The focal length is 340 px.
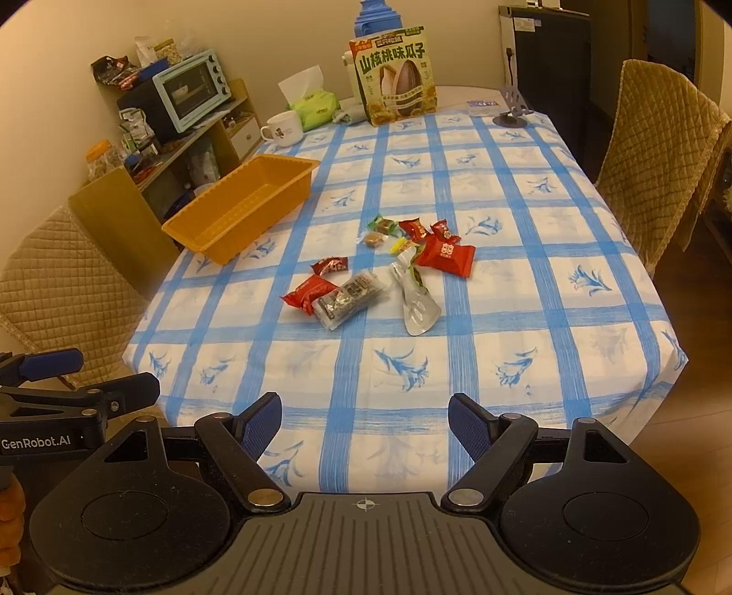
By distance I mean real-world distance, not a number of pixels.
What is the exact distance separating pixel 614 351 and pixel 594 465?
0.328 metres

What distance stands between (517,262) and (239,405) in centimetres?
38.3

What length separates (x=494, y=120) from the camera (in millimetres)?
690

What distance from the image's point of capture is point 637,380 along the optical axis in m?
0.276

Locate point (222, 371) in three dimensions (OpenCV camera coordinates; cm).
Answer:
(-17.9, 6.9, 40.0)

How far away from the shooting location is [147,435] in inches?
2.78

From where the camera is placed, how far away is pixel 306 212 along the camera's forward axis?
0.578 metres

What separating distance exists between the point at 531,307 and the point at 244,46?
5.416 feet

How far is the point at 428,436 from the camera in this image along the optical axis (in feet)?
0.991

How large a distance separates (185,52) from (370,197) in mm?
1352

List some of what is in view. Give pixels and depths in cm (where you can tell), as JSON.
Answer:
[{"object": "clear printed packet", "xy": [349, 297]}, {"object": "empty orange tray", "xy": [242, 206]}, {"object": "silver pouch", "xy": [414, 297], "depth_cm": 38.7}]

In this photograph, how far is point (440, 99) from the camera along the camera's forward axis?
0.846 metres

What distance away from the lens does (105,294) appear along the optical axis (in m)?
0.912

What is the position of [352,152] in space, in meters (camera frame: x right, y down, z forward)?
(-0.028, -0.366, 0.700)

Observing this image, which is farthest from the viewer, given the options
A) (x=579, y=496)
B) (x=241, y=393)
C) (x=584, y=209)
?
(x=584, y=209)

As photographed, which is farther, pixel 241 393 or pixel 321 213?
pixel 321 213

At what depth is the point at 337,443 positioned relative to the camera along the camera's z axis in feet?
1.038

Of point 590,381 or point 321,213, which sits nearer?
point 590,381
